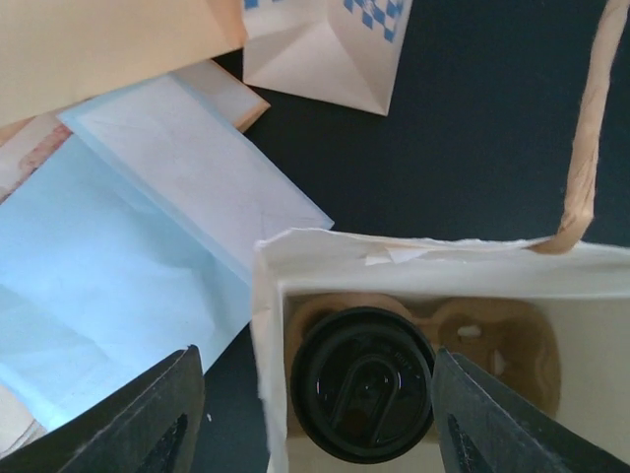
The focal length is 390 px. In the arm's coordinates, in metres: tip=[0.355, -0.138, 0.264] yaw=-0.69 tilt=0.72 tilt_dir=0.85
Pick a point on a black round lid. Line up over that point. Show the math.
Black round lid: pixel (364, 362)
Going straight down, the gripper lands at: (314, 357)
Error right in the picture ≈ 0.028 m
Error up in the picture ≈ -0.002 m
Picture right, in the arm's axes = (cos(yaw), sin(yaw)) = (cos(-0.69), sin(-0.69)) = (0.771, -0.637)
Picture up, in the arm's axes = (-sin(yaw), cos(yaw)) = (0.637, 0.771)
Move = error right · picture right + error up · picture up = 0.028 · (0.771, -0.637) + (-0.002) · (0.637, 0.771) = (0.020, -0.019) m
Target = tip + move = (0.355, -0.138) + (0.020, -0.019) = (0.375, -0.157) m
Distance to move = √(0.020² + (-0.019)²) = 0.028 m
Already lined up (within 0.02 m)? 0.028 ≥ 0.02, so no
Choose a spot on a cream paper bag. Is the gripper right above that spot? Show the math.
Cream paper bag: pixel (320, 49)
Going straight down, the gripper lands at: (314, 357)
Error right in the picture ≈ 0.003 m
Error up in the picture ≈ 0.270 m
Picture right, in the arm's axes = (cos(yaw), sin(yaw)) = (cos(-0.69), sin(-0.69)) = (0.771, -0.637)
Picture up, in the arm's axes = (-sin(yaw), cos(yaw)) = (0.637, 0.771)
Move = error right · picture right + error up · picture up = 0.003 · (0.771, -0.637) + 0.270 · (0.637, 0.771) = (0.174, 0.206) m
Target = tip + move = (0.355, -0.138) + (0.174, 0.206) = (0.529, 0.068) m
Distance to move = √(0.174² + 0.206²) = 0.270 m
Lined up (within 0.02 m)? 0.270 ≥ 0.02, so no
